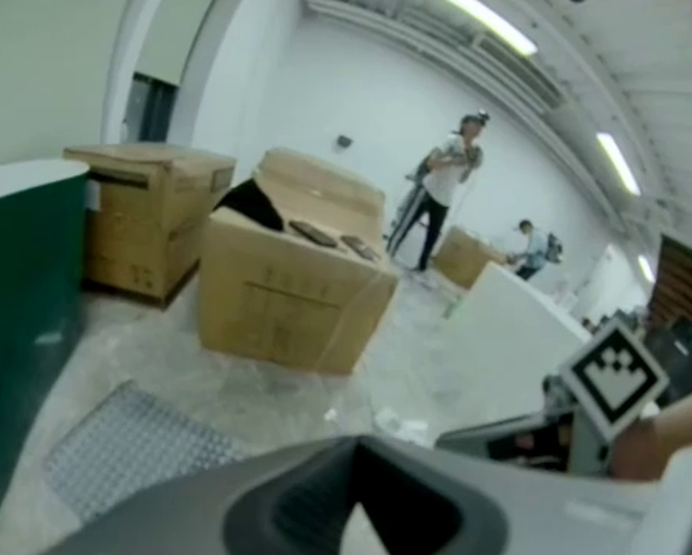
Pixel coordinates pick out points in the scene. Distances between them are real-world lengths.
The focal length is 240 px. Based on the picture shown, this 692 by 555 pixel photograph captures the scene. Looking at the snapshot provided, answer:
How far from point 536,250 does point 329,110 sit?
3210 mm

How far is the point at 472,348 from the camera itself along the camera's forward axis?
129.6 centimetres

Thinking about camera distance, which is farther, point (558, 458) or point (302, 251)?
point (302, 251)

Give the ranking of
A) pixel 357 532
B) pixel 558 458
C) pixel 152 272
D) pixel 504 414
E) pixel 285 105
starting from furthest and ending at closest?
pixel 285 105, pixel 504 414, pixel 152 272, pixel 357 532, pixel 558 458

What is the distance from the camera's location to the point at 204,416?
1.689ft

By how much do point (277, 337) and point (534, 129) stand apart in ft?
13.58

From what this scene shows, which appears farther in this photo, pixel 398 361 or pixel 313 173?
pixel 398 361

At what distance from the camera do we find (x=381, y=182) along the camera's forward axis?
3126mm

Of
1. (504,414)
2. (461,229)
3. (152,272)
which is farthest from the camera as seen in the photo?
(461,229)

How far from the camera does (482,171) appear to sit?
3081 millimetres

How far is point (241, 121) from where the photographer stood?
2.19m

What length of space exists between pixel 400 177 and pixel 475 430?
3.36 metres

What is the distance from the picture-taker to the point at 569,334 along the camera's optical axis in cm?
76.2

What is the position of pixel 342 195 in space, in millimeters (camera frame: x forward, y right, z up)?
(969, -17, 339)

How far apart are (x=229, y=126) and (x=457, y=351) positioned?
2717 mm

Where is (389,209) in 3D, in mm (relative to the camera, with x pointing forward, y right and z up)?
(3273, 591, 961)

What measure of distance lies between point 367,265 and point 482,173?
345.3 centimetres

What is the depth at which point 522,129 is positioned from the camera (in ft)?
9.18

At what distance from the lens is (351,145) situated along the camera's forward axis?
290.8 centimetres

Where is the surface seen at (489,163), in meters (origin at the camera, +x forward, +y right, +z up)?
(3.030, 2.028, 1.718)

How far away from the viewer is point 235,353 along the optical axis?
0.74m

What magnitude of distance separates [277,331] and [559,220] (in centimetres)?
499.9

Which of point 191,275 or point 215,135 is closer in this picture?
point 191,275
